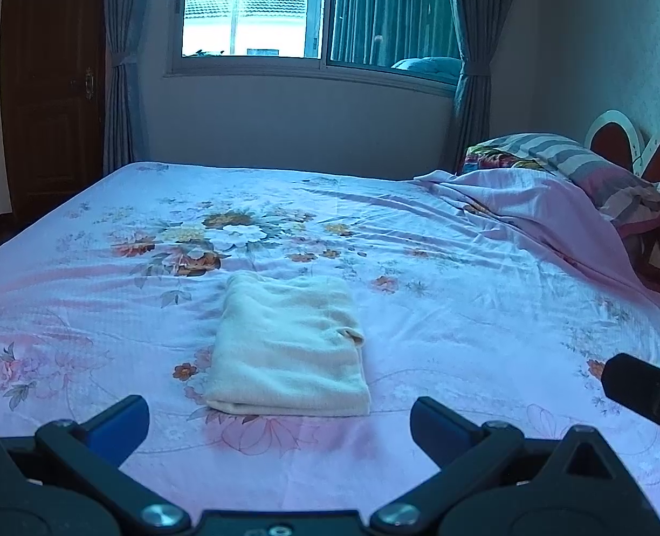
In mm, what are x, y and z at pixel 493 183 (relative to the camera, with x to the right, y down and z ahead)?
(526, -276, 1190)

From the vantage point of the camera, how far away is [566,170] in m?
1.08

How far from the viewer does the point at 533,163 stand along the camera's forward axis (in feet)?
3.85

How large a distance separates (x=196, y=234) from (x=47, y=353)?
458 millimetres

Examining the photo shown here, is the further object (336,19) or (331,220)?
(336,19)

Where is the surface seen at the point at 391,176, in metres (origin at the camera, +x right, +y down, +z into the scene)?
(0.357, -0.522, 2.236)

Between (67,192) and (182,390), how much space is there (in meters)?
2.34

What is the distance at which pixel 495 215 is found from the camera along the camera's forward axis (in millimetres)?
1129

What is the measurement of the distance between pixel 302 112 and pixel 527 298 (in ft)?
5.54

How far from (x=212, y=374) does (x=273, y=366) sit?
7.2cm

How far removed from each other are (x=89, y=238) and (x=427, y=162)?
1.88 meters

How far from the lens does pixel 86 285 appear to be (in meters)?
0.62

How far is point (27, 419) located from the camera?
34.2cm

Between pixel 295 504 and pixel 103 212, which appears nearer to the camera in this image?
pixel 295 504

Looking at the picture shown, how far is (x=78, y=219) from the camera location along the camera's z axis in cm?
88.6

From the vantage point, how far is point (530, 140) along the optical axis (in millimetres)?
1290

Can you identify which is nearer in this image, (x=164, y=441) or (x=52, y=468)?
(x=52, y=468)

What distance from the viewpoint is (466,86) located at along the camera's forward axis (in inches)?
76.91

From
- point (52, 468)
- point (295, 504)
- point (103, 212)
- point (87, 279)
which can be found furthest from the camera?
point (103, 212)

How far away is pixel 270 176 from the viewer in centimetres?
141.5

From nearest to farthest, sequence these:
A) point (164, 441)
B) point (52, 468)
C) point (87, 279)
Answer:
point (52, 468)
point (164, 441)
point (87, 279)

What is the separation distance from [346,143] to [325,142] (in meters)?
0.12

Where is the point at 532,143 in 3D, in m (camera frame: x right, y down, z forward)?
(0.734, -0.454, 1.264)
